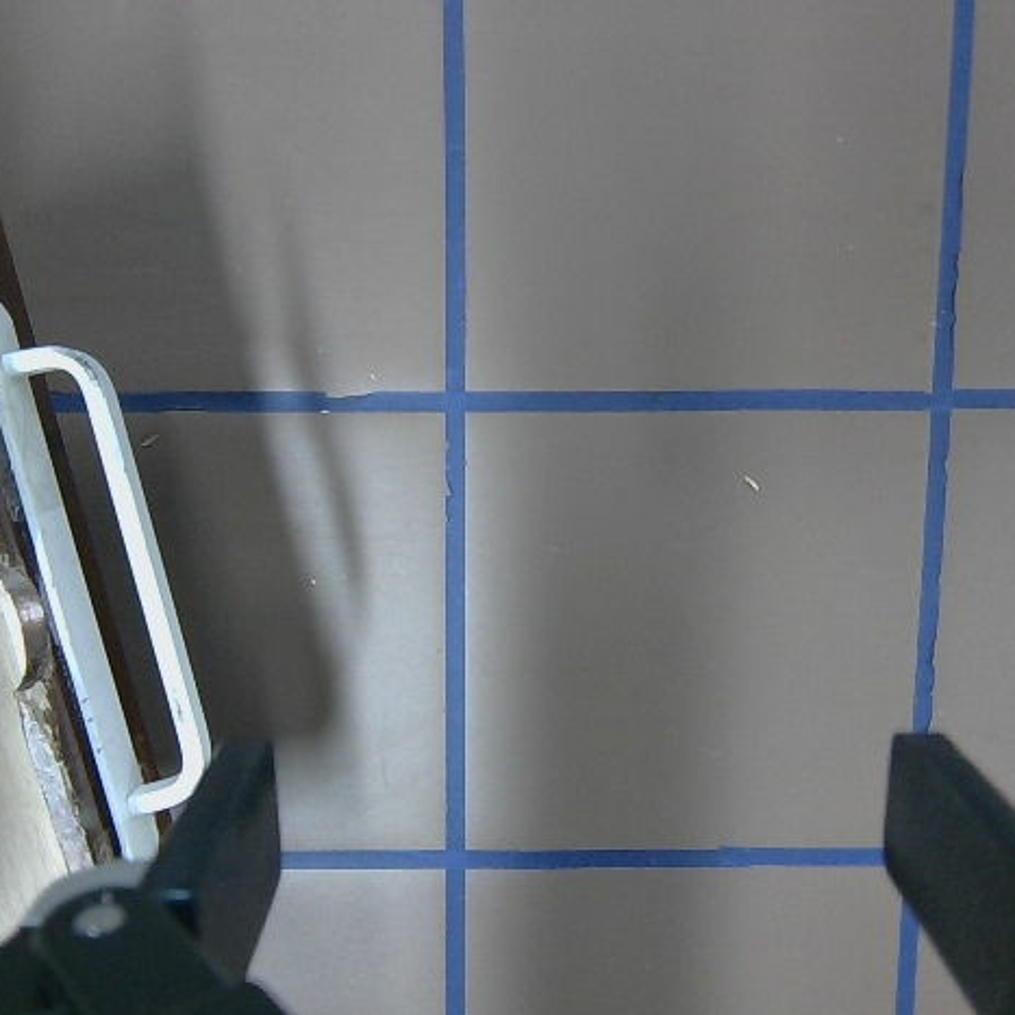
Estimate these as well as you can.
**Range to the long white bar handle?**
About 344 mm.

**Jaw opening for the long white bar handle?**
About 40 mm.

